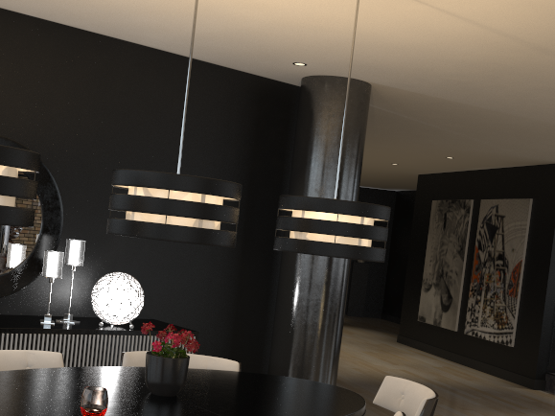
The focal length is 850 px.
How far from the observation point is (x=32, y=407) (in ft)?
9.77

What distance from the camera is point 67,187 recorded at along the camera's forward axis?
19.0 ft

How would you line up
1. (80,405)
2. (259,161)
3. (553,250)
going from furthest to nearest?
(553,250), (259,161), (80,405)

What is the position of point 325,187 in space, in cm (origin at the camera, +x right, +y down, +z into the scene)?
(36, -15, 648)

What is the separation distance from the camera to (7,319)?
17.4ft

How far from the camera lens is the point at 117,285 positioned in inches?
216

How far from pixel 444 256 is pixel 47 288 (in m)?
7.94

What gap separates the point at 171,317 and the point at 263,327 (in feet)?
3.01

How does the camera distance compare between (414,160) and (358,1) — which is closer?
(358,1)

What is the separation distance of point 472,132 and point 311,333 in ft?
10.7

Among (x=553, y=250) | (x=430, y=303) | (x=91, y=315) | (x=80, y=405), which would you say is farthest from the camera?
(x=430, y=303)

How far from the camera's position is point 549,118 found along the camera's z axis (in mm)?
7344

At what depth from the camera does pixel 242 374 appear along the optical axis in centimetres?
423

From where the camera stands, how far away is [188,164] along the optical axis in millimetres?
6417

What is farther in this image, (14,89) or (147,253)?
(147,253)

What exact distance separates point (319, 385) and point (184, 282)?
249cm

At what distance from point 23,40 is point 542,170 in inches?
279

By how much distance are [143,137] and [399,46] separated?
1.96m

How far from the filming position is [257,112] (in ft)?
22.4

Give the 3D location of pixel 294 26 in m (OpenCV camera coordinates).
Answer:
(0.10, -1.08, 5.15)

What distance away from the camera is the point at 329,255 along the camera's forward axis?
3.81 meters

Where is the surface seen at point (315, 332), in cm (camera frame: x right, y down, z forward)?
(29, 95, 645)
